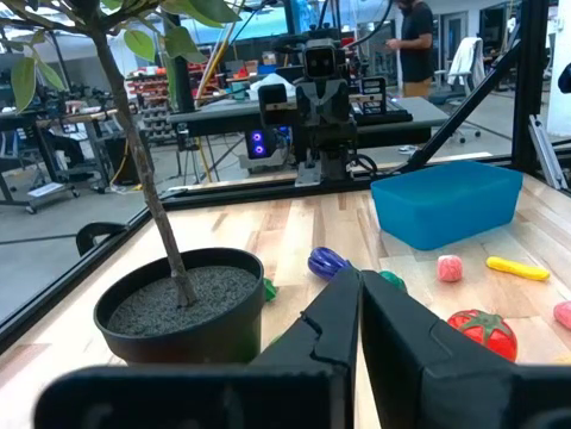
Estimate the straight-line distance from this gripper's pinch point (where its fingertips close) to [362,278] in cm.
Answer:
1.1

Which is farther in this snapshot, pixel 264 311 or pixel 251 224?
pixel 251 224

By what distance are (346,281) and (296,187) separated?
0.816 metres

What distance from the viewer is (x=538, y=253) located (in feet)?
1.732

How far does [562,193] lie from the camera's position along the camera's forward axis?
0.715m

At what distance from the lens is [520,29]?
730mm

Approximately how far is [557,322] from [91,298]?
629 millimetres

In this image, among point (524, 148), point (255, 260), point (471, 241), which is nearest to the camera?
point (255, 260)

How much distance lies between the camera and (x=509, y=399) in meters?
0.034

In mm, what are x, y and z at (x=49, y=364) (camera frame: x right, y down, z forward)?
(-273, 174, 471)

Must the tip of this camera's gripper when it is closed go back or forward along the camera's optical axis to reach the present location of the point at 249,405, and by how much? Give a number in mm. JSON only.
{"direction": "back", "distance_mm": 72}

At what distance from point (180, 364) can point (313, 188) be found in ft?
2.091

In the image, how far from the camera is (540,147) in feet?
2.522

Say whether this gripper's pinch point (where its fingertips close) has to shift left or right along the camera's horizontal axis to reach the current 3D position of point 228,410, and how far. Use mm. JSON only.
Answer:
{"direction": "left", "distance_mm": 26}

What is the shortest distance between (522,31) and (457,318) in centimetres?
66.6

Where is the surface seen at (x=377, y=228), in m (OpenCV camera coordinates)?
(0.169, 0.025, 0.689)

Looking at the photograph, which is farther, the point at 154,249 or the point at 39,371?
the point at 154,249

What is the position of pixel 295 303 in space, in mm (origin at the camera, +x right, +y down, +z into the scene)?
(15, 118, 512)

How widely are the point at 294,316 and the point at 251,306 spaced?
16.7 centimetres

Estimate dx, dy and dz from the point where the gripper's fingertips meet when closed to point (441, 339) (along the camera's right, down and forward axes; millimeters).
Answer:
(6, 1, -44)

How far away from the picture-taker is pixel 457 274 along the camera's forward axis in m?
0.496

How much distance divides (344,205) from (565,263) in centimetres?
42.5

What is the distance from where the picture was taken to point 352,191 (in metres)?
0.899

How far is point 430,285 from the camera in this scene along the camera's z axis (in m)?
0.500

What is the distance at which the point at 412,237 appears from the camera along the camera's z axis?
597 millimetres

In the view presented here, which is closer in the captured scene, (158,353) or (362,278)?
(362,278)

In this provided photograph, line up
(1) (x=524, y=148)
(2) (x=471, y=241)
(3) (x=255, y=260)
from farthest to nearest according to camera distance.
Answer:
1. (1) (x=524, y=148)
2. (2) (x=471, y=241)
3. (3) (x=255, y=260)
